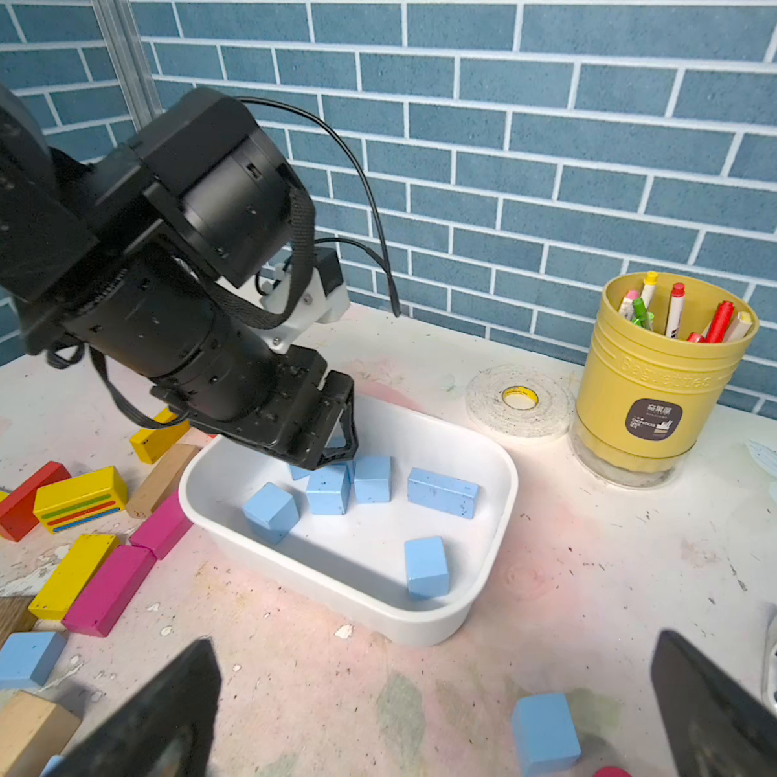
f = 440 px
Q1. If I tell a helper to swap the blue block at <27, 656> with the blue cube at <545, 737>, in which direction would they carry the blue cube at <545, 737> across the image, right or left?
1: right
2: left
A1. 2

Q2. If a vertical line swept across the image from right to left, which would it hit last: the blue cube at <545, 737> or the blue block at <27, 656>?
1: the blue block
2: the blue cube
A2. 1

